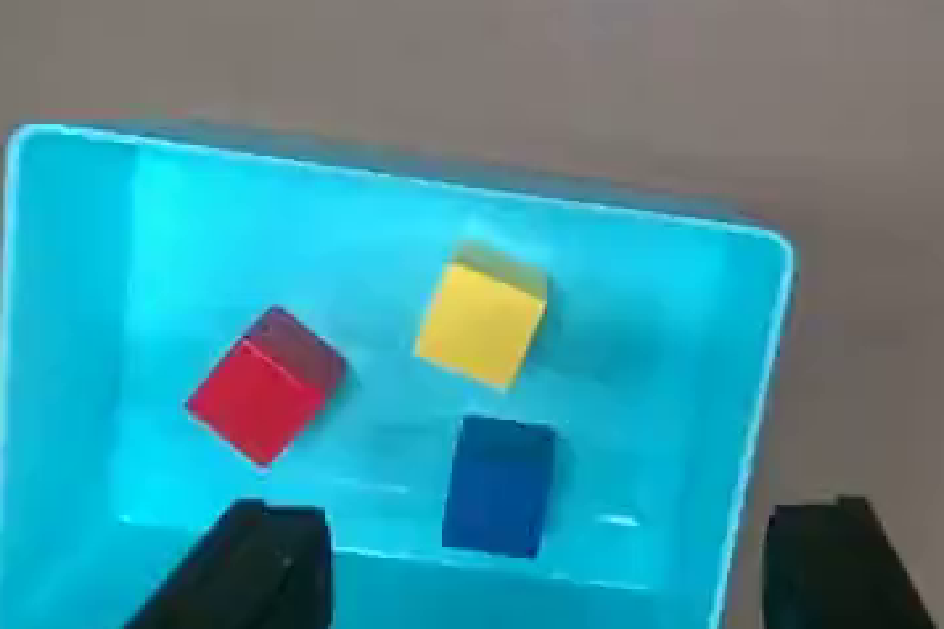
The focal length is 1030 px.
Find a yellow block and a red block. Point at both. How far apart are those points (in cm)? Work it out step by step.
Yellow block: pixel (490, 294), depth: about 48.2 cm
Red block: pixel (278, 373), depth: about 48.2 cm
Difference across the image: about 10.7 cm
Depth difference = 48.2 - 48.2 = 0.0 cm
Straight-line distance = sqrt(difference across the image^2 + depth difference^2) = sqrt(10.7^2 + 0.0^2) = 10.7 cm
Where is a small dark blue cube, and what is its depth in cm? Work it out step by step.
Position in the image: (501, 463)
Edges: (489, 550), (510, 422)
Apparent span = sqrt((510 - 489)^2 + (550 - 422)^2) = 130 px
True span: about 6.4 cm
Depth = focal length * true span / apparent span = 1030 * 6.4 / 130 = 50.7 cm
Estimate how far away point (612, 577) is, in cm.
56.1
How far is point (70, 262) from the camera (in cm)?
45.9
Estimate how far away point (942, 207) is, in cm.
52.8
